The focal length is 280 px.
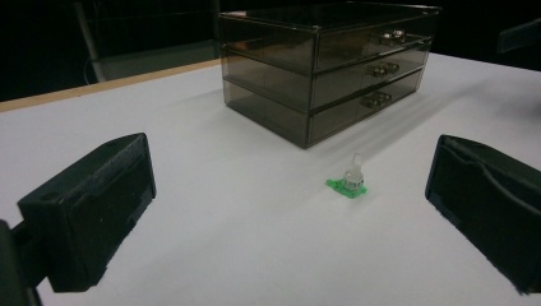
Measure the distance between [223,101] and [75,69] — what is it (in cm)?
155.0

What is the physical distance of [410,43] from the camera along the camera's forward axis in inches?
12.46

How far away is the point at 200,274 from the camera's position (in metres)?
0.154

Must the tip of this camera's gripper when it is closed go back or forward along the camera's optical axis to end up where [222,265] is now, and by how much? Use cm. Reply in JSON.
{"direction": "forward", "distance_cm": 5.1}

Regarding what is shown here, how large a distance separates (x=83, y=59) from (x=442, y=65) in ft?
5.528

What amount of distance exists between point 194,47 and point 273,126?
1687 mm

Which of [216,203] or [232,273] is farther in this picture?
[216,203]

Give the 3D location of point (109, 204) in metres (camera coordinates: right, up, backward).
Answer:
(-0.039, -0.013, -0.067)

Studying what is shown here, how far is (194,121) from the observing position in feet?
1.005

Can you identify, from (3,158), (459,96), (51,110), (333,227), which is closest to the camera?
(333,227)

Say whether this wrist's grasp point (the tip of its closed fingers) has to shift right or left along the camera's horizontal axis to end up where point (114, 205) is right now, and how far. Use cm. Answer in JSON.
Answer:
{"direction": "left", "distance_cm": 4.4}

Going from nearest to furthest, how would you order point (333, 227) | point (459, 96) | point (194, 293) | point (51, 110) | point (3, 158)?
point (194, 293) → point (333, 227) → point (3, 158) → point (51, 110) → point (459, 96)

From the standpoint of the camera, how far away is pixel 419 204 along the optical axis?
0.664ft

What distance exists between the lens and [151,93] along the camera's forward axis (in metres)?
0.371

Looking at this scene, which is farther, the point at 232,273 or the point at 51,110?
the point at 51,110

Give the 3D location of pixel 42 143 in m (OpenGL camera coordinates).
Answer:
(-0.221, 0.010, -0.267)

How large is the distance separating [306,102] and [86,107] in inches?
10.75

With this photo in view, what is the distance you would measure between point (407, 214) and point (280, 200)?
9.1 centimetres

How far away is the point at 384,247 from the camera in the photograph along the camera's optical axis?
0.170m

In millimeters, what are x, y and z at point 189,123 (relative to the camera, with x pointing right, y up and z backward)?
(-89, 33, -304)

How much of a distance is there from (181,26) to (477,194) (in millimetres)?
1920

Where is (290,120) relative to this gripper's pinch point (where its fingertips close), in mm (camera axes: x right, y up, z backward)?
(14, 26, -153)

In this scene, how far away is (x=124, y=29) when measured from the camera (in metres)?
1.534

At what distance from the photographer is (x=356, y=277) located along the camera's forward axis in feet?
0.505

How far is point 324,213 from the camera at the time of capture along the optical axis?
0.194 m

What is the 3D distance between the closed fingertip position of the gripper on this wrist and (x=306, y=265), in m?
0.089
